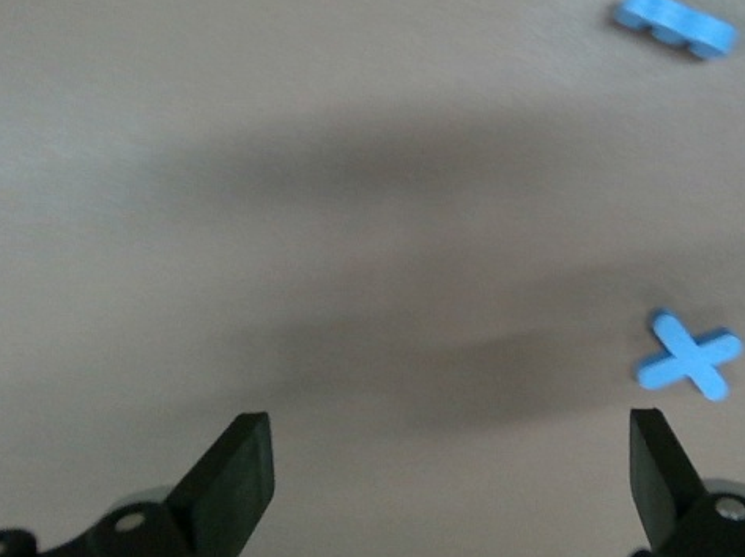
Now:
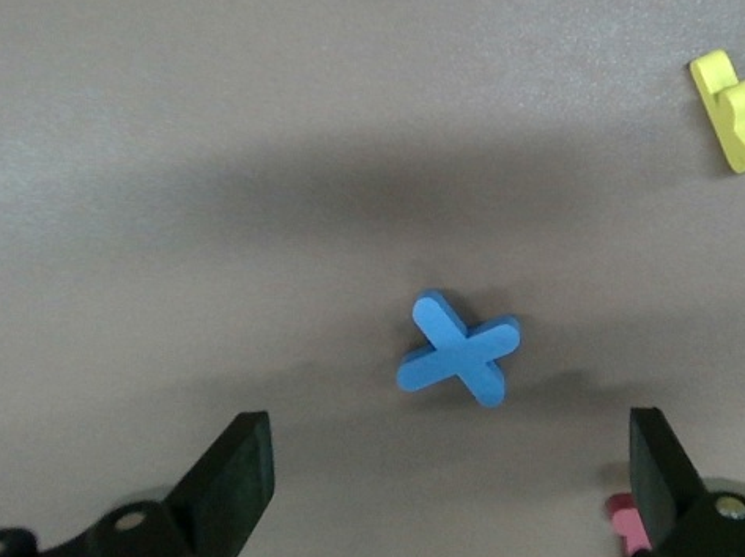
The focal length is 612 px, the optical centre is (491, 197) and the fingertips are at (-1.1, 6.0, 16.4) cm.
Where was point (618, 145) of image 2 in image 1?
out of view
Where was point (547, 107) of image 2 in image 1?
out of view
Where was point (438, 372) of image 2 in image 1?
[673, 372]
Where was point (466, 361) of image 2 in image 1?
[696, 364]
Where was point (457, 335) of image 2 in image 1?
[690, 345]
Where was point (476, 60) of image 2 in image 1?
[706, 123]
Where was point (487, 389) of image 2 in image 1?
[713, 386]
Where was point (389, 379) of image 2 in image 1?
[629, 378]
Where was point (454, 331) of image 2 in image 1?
[688, 341]
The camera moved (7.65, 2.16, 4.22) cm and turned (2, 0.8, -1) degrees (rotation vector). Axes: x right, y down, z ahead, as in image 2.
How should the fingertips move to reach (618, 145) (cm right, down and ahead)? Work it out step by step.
Same point in image 1: out of view, so can't triangulate
Depth ≈ 17.2 cm
Right of the camera = (x - centre x) * depth / focal length = (618 - 491) * 17.2 / 612 = 3.6 cm
Down from the camera = (y - centre y) * depth / focal length = (145 - 197) * 17.2 / 612 = -1.5 cm
From the fingertips = (right, down, depth) - fingertips = (3.6, -1.5, 17.2) - (-1.1, 6.0, 16.4) = (4.7, -7.5, 0.8) cm
Between the fingers? no
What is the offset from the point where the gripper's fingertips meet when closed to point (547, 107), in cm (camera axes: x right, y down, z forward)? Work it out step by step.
Same point in image 1: out of view, so can't triangulate
Depth ≈ 17.1 cm
Right of the camera = (x - centre x) * depth / focal length = (547 - 491) * 17.1 / 612 = 1.6 cm
Down from the camera = (y - centre y) * depth / focal length = (107 - 197) * 17.1 / 612 = -2.5 cm
From the fingertips = (right, down, depth) - fingertips = (1.6, -2.5, 17.1) - (-1.1, 6.0, 16.4) = (2.7, -8.5, 0.7) cm
Between the fingers? no
